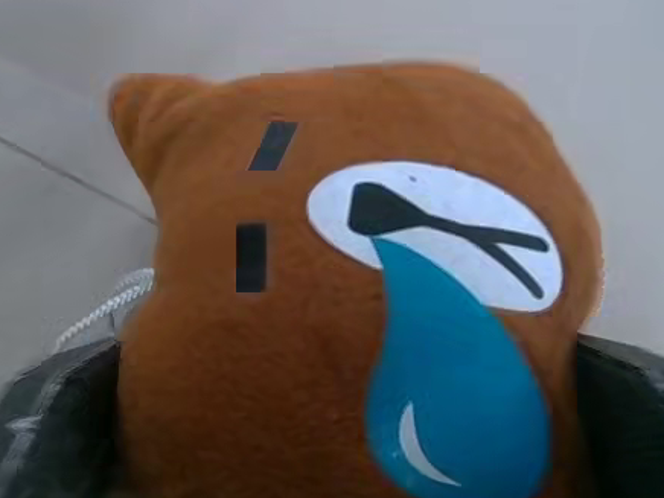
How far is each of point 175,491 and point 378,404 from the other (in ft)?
0.092

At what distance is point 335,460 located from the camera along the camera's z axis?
71mm

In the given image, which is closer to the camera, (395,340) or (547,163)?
(395,340)

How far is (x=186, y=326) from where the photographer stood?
0.078 metres

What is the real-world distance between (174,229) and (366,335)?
3.5cm

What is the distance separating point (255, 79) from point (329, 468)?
0.072 metres

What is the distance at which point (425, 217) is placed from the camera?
3.57 inches

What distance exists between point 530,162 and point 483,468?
5.3 centimetres

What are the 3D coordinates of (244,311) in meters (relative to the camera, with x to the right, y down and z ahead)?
(-0.012, 0.008, 0.078)

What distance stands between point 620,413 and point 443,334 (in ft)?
0.080

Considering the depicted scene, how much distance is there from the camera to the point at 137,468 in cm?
7.7

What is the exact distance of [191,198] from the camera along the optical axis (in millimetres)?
95

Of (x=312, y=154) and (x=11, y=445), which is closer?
(x=11, y=445)

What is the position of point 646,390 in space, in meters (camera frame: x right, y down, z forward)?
(0.038, 0.017, 0.074)

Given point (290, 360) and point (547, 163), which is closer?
point (290, 360)

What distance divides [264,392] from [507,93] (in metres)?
0.073

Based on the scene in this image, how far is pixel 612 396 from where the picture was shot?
0.080 meters

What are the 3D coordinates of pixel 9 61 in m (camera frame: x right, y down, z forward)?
(-0.080, -0.047, 0.146)

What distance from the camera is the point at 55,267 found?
11.9cm

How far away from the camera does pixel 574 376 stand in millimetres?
89

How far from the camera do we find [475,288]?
0.281 feet
